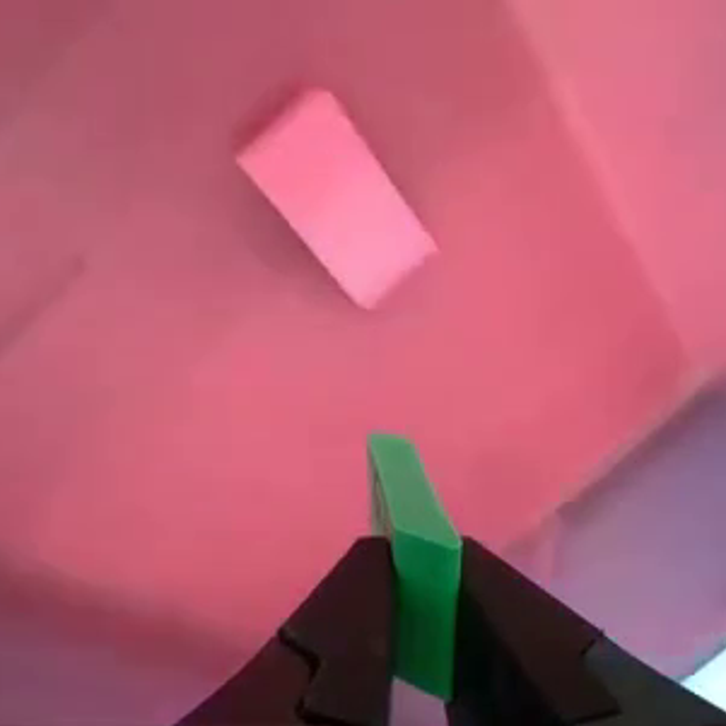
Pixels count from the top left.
the pink eraser at (312, 167) grasp width:
2.1 cm.
the pink eraser at (312, 167) compared to the green eraser at (413, 527), nearer:
The green eraser.
line length the green eraser at (413, 527) to the pink eraser at (312, 167):
8.5 cm.
